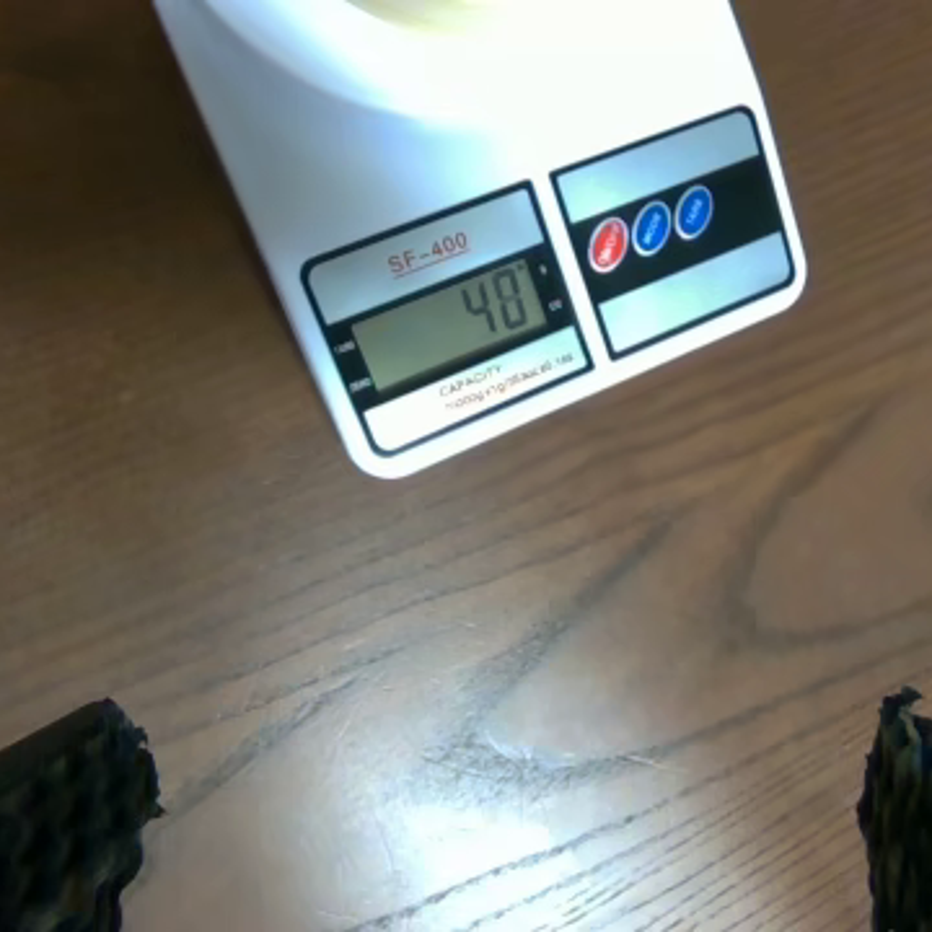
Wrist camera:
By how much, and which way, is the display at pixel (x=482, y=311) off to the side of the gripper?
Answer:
Left 0.3 inches.
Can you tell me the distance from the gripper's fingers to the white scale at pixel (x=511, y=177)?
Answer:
6.8 inches.
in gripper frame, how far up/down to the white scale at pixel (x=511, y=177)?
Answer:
Up 1.7 inches.
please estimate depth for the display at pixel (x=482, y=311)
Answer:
9.1 inches.
